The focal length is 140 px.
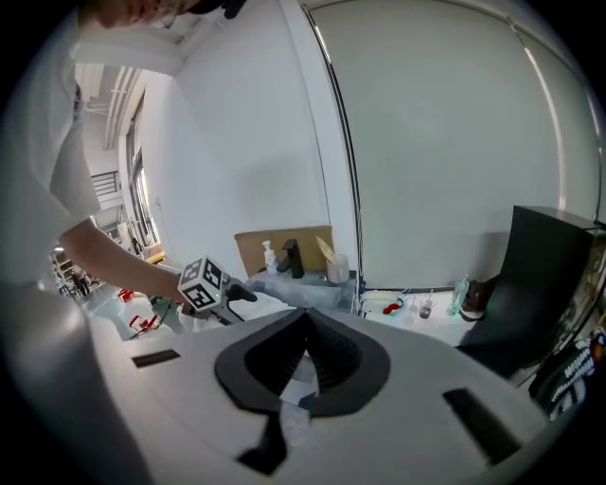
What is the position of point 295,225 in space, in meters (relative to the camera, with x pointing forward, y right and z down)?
(0.681, -0.041, -0.065)

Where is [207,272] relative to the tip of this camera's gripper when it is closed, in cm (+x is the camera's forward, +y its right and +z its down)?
(14.4, -18.5, 1.2)

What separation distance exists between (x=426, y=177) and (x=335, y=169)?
0.496 m

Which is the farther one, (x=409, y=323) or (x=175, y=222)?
(x=175, y=222)

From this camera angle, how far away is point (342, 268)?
1.686 ft

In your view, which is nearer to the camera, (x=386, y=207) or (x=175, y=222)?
(x=386, y=207)

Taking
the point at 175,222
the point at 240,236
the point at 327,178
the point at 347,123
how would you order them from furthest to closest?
the point at 175,222 → the point at 240,236 → the point at 347,123 → the point at 327,178

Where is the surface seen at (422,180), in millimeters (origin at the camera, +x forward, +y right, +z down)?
(572, 596, -298)

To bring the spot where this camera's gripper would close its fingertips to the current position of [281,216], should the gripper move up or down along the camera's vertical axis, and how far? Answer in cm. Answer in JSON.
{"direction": "up", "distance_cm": 16.6}

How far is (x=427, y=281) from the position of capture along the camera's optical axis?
28.54 inches

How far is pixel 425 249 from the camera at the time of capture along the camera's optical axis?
677 millimetres

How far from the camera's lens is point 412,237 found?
0.687 metres

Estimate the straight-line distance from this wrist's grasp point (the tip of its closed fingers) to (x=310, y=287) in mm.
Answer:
482

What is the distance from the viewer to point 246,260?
85.8cm

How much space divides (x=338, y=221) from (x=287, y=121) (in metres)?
0.500

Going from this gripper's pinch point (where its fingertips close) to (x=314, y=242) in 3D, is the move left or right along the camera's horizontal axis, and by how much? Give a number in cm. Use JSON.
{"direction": "right", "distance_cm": 5.3}

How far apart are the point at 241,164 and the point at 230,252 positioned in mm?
580

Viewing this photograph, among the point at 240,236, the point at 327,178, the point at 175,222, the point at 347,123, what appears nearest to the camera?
the point at 327,178

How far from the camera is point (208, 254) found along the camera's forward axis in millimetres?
1056

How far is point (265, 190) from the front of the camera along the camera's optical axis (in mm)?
679

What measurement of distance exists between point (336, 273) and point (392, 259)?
483mm

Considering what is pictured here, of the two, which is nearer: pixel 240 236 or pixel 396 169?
pixel 396 169

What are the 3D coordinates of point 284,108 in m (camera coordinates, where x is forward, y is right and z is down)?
(0.510, -0.090, -0.591)

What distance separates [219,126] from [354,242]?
3.277ft

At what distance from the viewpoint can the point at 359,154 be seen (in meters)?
0.653

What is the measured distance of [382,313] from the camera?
2.347ft

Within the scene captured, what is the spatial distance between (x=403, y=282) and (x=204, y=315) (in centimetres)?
101.5
